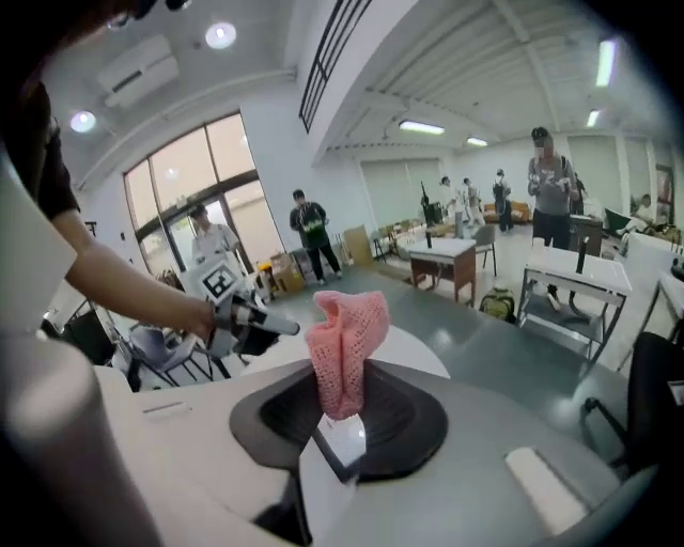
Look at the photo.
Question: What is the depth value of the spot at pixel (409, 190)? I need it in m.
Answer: 4.43 m

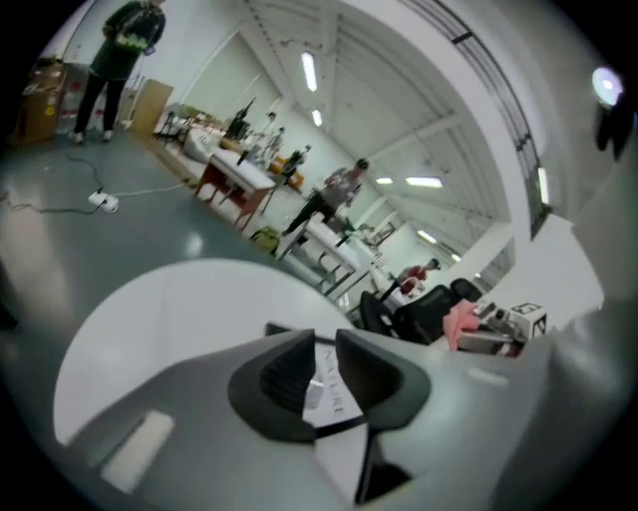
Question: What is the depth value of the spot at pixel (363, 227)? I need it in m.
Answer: 6.58 m

